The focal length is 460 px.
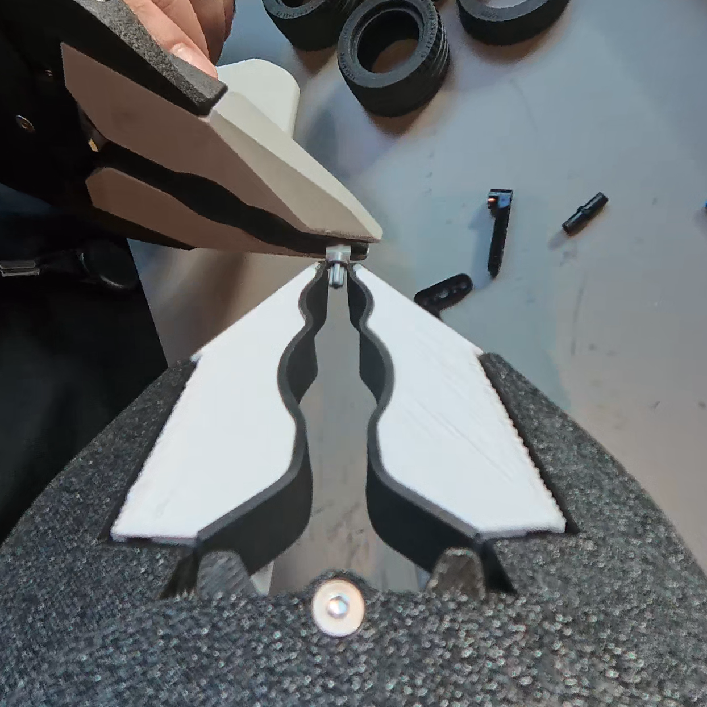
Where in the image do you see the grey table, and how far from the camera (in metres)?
(653,360), 0.154 metres

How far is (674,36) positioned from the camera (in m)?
0.153

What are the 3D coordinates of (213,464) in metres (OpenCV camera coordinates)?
(-0.022, 0.017, 0.074)

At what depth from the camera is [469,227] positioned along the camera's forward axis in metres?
0.178

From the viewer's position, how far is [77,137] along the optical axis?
14.2 centimetres

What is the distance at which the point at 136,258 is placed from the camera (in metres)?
0.246

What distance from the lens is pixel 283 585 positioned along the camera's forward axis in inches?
8.03

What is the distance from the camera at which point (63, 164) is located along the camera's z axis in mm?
146

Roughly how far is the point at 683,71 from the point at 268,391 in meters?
0.178

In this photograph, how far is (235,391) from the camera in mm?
87

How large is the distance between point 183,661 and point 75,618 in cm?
1.7

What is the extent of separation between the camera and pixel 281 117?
14.5 cm

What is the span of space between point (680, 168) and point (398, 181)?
9.9cm

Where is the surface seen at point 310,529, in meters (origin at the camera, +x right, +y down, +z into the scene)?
(-0.019, 0.073, 0.200)

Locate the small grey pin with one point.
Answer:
(337, 262)
